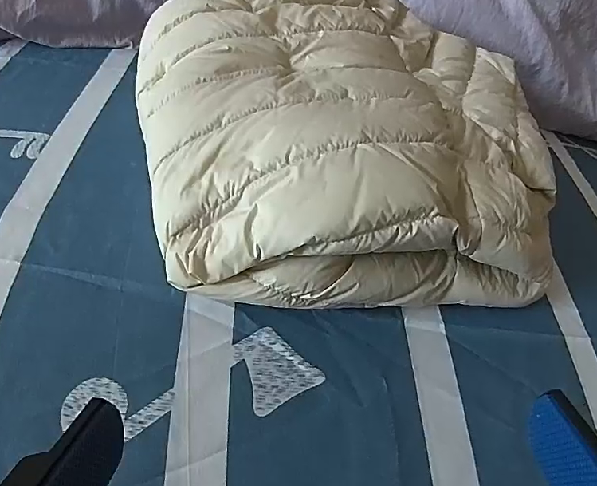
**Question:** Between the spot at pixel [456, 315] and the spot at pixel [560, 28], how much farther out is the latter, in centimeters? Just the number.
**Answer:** 17.3

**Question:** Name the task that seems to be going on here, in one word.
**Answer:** Folding

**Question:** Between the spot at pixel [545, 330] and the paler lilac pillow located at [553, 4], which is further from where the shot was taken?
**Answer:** paler lilac pillow located at [553, 4]

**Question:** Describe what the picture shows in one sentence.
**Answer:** A folded, cream-coloured quilted puffy item lies on a blue sheet with pale stripes and patterns, with pale purplish-grey fabric bundles behind it and two dark gripper tips at the bottom corners.

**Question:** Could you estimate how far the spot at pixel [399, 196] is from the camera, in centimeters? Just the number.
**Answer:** 26.3

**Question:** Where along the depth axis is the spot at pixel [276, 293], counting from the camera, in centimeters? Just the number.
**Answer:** 27.9

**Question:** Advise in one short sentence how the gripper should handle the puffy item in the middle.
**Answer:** Pinch a folded edge of the fabric gently and lift slowly so that it doesn't snag or unfold.

